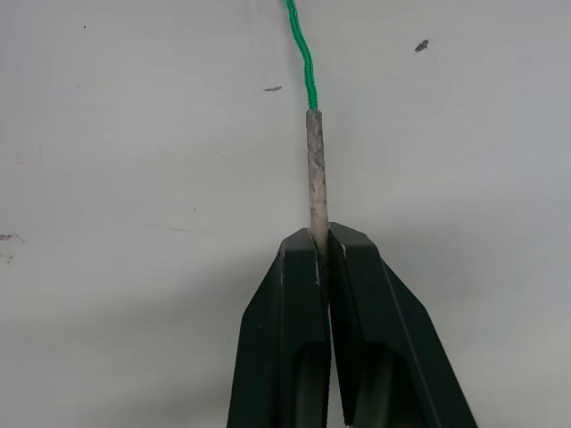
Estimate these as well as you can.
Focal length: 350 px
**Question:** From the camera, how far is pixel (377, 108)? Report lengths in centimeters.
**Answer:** 10.8 cm

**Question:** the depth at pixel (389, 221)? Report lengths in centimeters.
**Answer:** 10.3 cm

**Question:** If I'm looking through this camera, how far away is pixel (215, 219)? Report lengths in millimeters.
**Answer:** 104 mm

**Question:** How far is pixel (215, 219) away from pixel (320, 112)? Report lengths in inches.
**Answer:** 1.7 in

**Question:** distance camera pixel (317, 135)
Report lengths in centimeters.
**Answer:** 9.9 cm

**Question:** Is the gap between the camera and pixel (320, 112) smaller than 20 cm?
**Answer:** Yes

